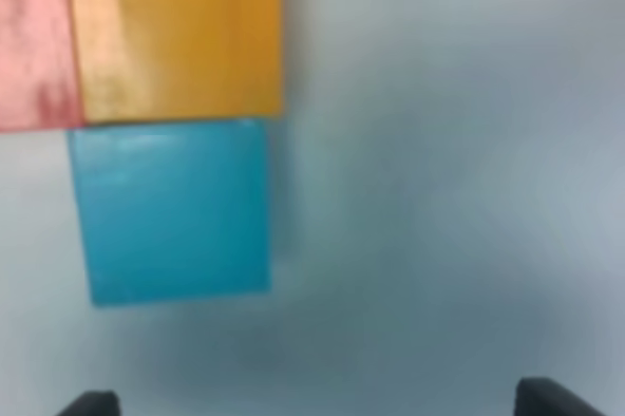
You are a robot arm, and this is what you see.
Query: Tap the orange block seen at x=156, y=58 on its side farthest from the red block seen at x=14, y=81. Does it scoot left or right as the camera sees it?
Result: Left.
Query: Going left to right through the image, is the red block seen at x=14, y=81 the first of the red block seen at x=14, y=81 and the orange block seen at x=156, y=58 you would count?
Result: Yes.
